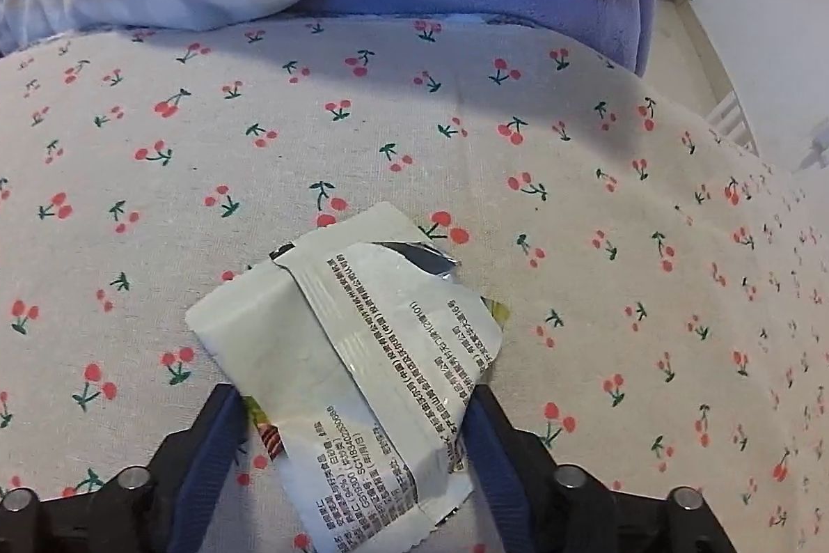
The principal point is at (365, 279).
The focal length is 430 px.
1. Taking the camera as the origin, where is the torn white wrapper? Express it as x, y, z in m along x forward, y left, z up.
(0.118, -0.001, -0.019)
